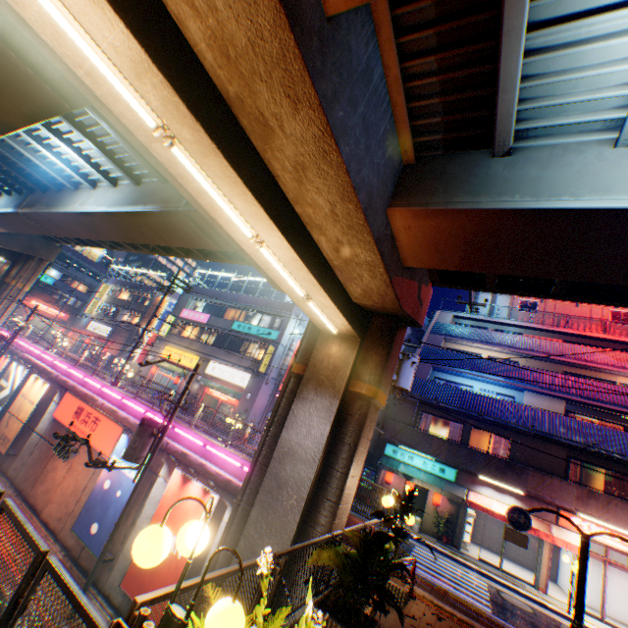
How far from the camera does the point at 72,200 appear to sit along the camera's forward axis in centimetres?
1454

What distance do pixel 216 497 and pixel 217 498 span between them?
8cm

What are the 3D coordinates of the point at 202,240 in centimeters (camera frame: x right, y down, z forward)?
(-408, -268, 1149)

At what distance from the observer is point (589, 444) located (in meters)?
15.4

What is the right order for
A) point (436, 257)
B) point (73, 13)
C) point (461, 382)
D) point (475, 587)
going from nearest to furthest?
point (73, 13) < point (436, 257) < point (475, 587) < point (461, 382)

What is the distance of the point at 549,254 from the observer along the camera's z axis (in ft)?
19.7

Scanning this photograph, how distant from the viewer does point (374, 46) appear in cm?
492

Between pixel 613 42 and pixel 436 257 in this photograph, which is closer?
pixel 613 42

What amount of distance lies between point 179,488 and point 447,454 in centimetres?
1466

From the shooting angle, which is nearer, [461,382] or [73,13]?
[73,13]

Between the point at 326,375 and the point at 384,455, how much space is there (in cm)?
1359

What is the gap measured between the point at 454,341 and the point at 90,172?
85.8 feet

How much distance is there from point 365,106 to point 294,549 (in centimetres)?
734

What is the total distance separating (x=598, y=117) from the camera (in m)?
5.04

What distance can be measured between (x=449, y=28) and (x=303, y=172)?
117 inches

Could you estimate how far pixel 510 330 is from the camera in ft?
88.2

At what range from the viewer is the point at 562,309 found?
25938 millimetres

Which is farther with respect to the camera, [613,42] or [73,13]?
[613,42]

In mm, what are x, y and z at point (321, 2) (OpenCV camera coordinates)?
(88, -3709, 3738)

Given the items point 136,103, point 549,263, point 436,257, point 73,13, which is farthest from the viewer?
point 436,257

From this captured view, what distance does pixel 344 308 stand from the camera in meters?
8.93

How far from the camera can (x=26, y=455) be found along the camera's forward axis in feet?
61.9

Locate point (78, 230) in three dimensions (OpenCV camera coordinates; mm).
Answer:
(-12084, -4296, 16078)
